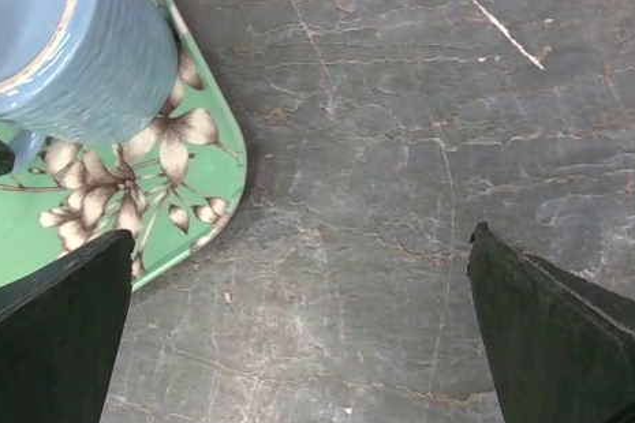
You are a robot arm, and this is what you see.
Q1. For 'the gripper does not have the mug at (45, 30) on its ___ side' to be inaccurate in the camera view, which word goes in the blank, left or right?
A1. left

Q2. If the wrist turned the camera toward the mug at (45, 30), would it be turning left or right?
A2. left

